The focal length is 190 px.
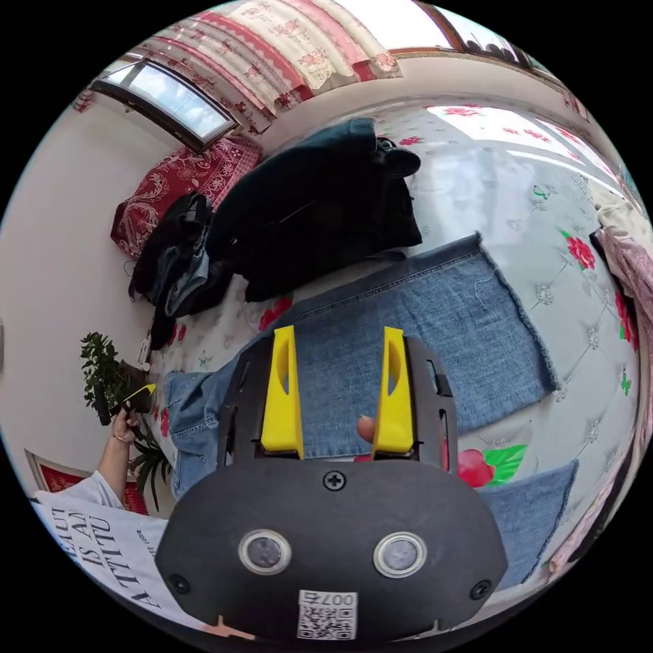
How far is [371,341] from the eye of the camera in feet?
1.04

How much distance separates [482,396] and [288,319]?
0.39 metres

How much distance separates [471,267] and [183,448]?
84.8 centimetres

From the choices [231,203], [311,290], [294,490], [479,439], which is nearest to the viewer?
[294,490]

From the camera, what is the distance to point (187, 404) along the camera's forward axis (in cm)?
42.9

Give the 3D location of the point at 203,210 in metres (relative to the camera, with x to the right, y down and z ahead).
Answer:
(-0.405, -0.399, 0.471)

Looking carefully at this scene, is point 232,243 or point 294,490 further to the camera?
point 232,243

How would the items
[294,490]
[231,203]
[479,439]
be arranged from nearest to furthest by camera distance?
[294,490]
[479,439]
[231,203]

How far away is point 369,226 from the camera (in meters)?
0.28

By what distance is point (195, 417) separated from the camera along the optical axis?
0.43m

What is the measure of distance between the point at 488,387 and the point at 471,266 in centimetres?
20.2

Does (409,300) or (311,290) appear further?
(311,290)

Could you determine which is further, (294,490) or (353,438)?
(353,438)

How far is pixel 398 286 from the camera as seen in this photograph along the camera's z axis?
1.057 ft

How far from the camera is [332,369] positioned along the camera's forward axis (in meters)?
0.33

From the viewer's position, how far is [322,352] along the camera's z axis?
0.36 m

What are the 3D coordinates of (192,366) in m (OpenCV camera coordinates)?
(-0.506, 0.131, 0.608)

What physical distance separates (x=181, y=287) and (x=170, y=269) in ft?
0.26

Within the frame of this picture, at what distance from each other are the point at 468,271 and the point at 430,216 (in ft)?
0.53

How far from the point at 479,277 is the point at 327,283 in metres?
0.30

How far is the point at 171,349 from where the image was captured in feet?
2.61

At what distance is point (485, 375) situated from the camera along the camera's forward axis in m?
0.21

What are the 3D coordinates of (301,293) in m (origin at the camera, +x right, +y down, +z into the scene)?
(-0.059, -0.091, 0.438)
